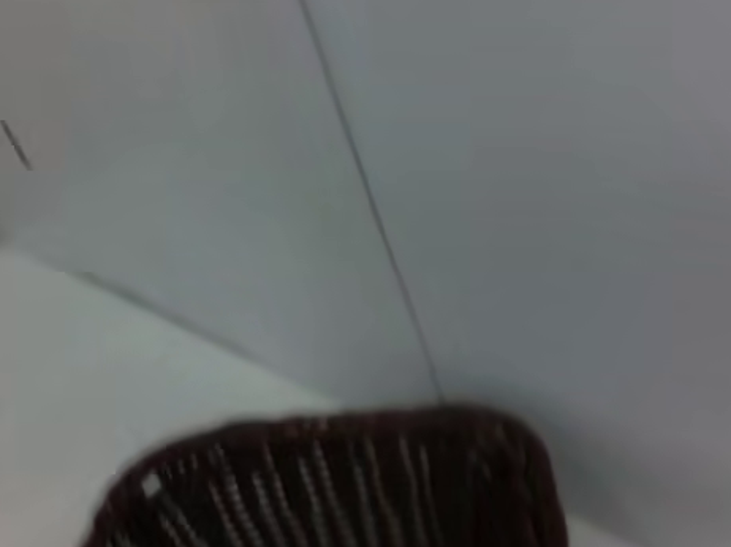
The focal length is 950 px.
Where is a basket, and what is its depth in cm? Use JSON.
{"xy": [420, 516], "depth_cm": 45.0}
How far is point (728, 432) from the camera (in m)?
0.358
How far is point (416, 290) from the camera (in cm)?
44.8
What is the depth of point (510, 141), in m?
0.345
